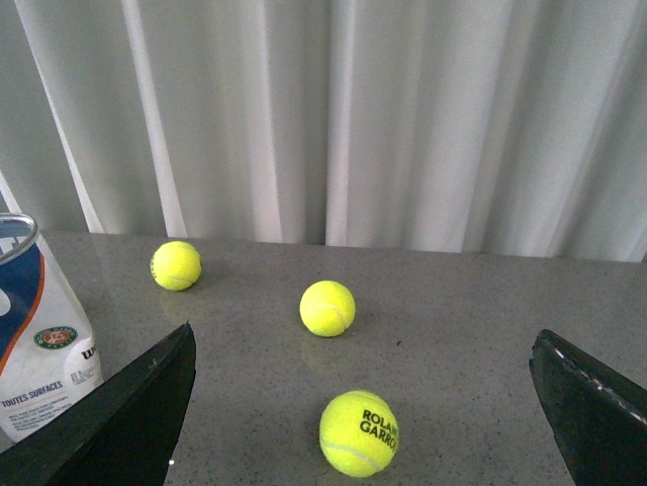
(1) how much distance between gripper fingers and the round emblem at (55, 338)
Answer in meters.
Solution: roughly 0.280 meters
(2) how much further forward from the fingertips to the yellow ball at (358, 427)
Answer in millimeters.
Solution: About 132 millimeters, forward only.
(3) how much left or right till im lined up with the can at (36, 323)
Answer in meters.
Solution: Around 0.206 meters to the left.
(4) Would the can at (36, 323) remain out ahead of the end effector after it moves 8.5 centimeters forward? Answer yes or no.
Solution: Yes
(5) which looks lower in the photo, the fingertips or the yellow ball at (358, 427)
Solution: In the photo, the yellow ball at (358, 427) appears lower than the fingertips.
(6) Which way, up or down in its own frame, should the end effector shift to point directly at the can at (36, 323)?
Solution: In the tool frame, the vertical direction toward the can at (36, 323) is down.
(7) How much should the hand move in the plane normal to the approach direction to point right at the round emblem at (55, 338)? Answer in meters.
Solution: Move the gripper 0.203 meters to the left and 0.132 meters down.
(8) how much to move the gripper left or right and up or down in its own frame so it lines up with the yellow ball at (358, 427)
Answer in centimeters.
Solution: The in-plane displacement from the gripper axis to the yellow ball at (358, 427) amounts to 1.9 centimeters to the right and 21.8 centimeters down.
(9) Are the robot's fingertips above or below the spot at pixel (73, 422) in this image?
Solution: The robot's fingertips appear above the spot at pixel (73, 422) in the image.
